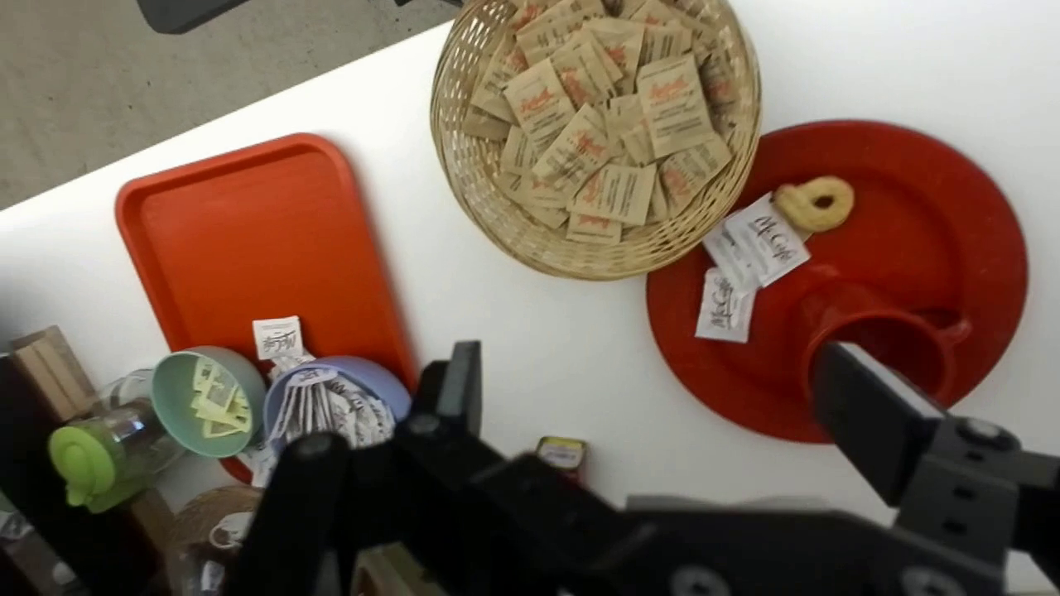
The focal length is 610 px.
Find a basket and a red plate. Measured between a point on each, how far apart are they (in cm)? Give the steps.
Basket: pixel (534, 243), depth ~ 44.6 cm
Red plate: pixel (920, 219), depth ~ 43.3 cm
Offset in the image plane ~ 27.5 cm
Depth offset = 44.6 - 43.3 = 1.3 cm
Straight-line distance = sqrt(offset in the image plane**2 + depth offset**2) = sqrt(27.5**2 + 1.3**2) = 27.5 cm
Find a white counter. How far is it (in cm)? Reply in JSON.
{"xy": [530, 330], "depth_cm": 55.6}
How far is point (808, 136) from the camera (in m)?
0.419
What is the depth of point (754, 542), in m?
0.089
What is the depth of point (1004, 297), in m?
0.436
